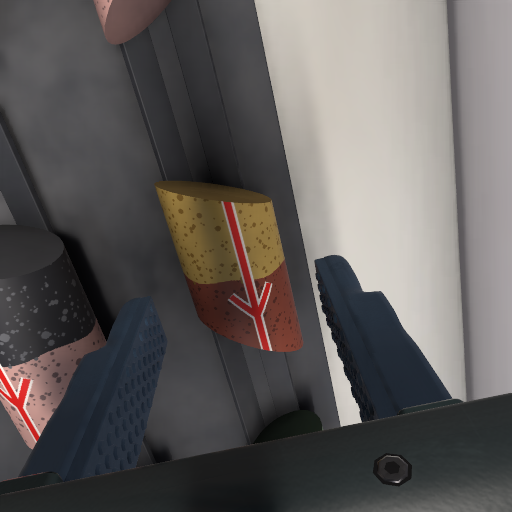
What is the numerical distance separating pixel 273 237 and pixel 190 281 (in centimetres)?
3.7

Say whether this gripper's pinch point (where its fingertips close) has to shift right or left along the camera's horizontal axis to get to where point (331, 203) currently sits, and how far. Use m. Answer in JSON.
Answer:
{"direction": "right", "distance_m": 0.044}

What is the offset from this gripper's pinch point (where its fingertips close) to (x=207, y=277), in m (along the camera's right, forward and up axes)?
(-0.012, 0.010, 0.008)

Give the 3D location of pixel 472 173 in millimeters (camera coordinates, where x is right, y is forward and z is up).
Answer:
(113, 226, 43)

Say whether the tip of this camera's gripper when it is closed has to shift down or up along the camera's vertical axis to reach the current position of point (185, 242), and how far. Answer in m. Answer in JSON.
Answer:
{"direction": "up", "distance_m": 0.021}

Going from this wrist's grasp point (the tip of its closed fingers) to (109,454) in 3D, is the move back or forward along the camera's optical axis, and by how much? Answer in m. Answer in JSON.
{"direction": "back", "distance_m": 0.058}

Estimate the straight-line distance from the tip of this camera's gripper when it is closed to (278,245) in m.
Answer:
0.031

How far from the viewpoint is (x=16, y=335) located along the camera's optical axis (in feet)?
0.465

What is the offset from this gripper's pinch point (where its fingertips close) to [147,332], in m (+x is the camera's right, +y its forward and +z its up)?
(-0.028, -0.017, -0.008)

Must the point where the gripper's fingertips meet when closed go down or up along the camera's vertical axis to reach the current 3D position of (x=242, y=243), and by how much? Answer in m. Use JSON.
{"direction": "up", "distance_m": 0.020}

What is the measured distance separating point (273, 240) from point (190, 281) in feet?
0.119

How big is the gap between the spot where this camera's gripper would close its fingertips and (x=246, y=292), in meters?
0.012

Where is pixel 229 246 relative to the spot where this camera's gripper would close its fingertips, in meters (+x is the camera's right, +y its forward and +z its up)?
(-0.003, 0.003, 0.019)

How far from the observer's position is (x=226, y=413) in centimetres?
23.1

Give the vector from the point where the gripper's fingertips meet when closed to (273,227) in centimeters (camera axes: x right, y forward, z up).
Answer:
(1.3, 1.5, 2.7)

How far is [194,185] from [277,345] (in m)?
0.073

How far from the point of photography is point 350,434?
6.1cm

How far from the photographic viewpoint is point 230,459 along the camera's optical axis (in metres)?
0.062

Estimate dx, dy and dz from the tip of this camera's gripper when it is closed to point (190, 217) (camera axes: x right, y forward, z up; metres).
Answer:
(-0.017, 0.000, 0.030)

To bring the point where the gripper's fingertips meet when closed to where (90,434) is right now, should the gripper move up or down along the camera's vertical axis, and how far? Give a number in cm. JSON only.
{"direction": "down", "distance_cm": 2.2}
